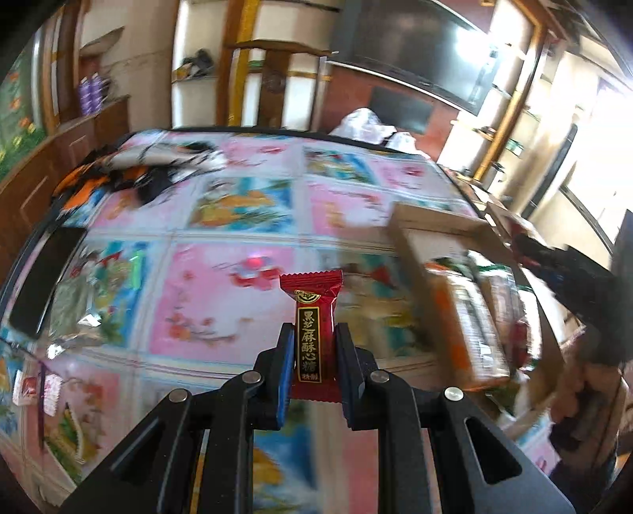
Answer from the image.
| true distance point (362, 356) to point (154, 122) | 1.736 m |
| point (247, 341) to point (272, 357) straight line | 0.099 m |
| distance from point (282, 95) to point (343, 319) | 0.975 m |
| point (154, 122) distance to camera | 1.097 m |
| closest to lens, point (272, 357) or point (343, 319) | point (272, 357) |
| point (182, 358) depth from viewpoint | 0.160 m |
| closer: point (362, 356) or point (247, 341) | point (362, 356) |
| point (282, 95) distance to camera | 0.813 m |
